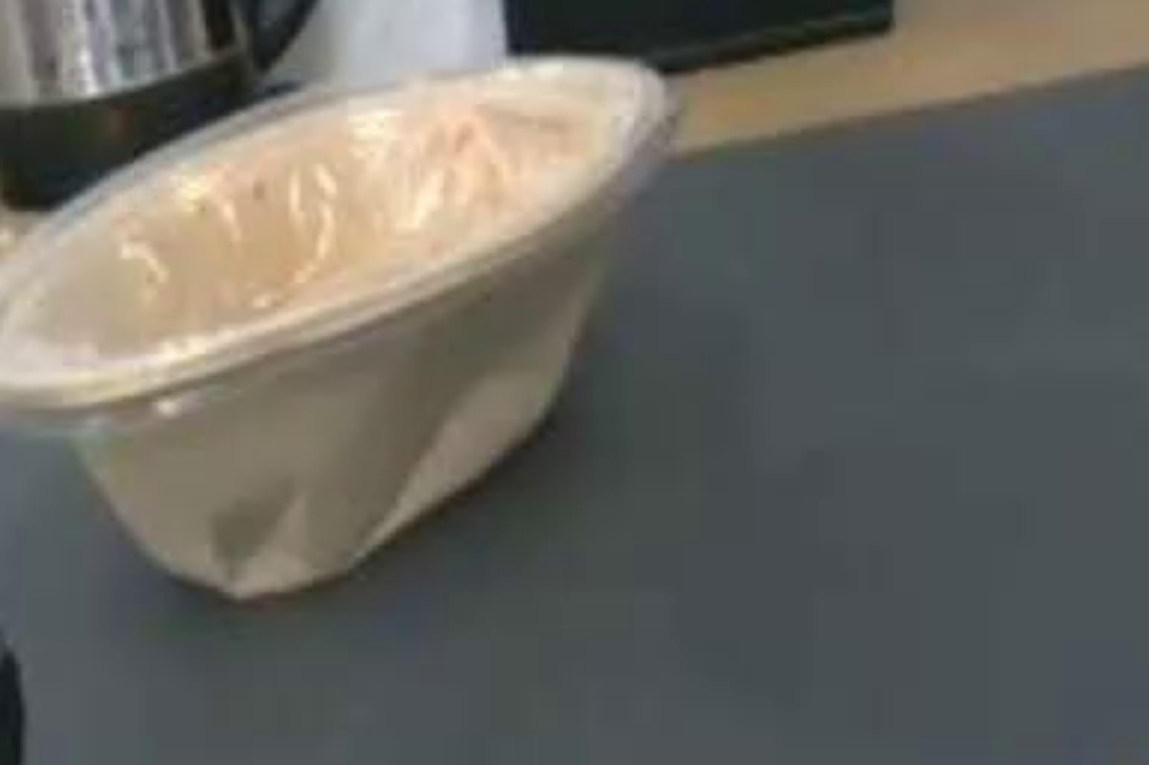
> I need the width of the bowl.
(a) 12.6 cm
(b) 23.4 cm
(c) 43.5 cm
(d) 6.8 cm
(a) 12.6 cm
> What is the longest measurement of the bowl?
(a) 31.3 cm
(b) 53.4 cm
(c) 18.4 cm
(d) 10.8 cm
(c) 18.4 cm
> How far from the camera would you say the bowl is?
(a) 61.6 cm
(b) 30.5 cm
(b) 30.5 cm
